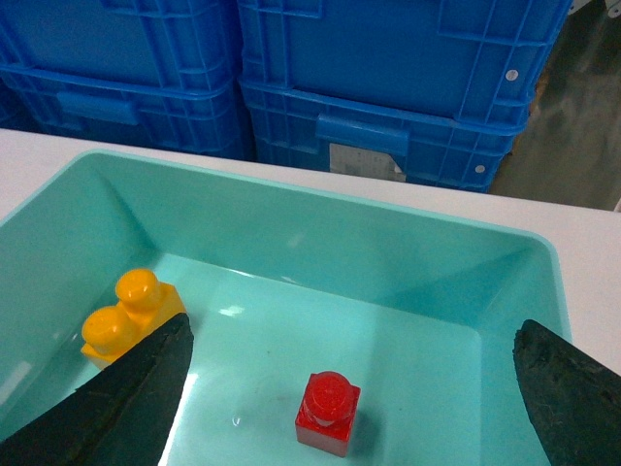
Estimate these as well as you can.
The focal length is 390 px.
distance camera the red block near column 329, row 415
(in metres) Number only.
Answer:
0.201
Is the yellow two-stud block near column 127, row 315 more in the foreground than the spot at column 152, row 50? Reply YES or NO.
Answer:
YES
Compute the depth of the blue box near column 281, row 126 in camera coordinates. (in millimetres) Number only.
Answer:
472
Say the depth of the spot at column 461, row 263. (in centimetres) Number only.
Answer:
25.1
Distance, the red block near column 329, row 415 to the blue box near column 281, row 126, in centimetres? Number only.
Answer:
35.9
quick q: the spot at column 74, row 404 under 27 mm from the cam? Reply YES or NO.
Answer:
NO
